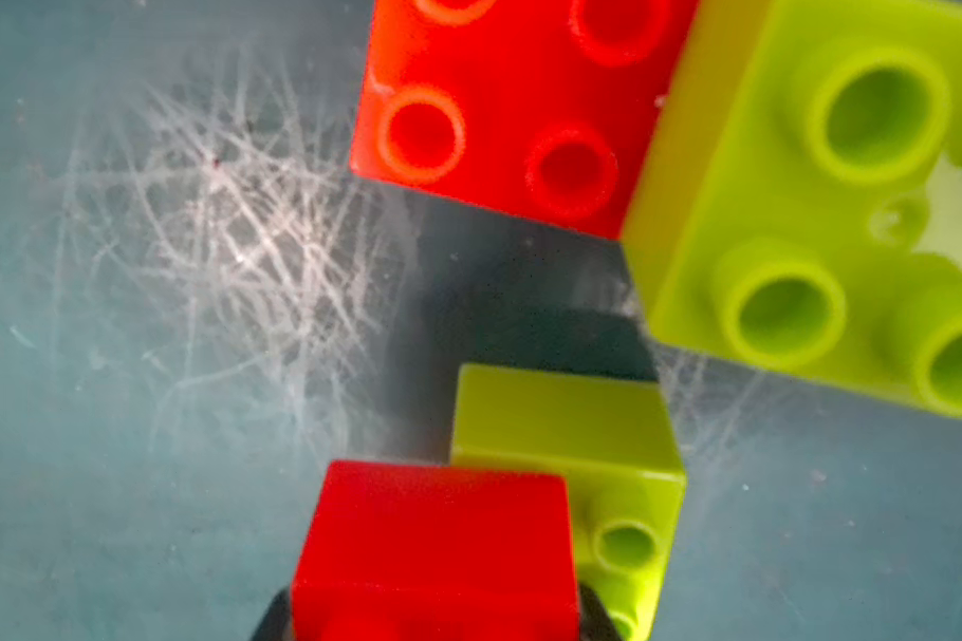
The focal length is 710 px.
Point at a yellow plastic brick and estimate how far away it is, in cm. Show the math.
Pixel: (903, 154)
Endpoints: (845, 387), (951, 0)
Span in pixels = √((951 - 845)² + (387 - 0)²) = 401 px
Physical span ≈ 3.1 cm
Depth = focal length × physical span / span in pixels = 710 × 3.1 / 401 = 5.5 cm
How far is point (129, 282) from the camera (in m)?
0.114
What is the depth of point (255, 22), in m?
0.096
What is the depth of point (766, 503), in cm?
11.9
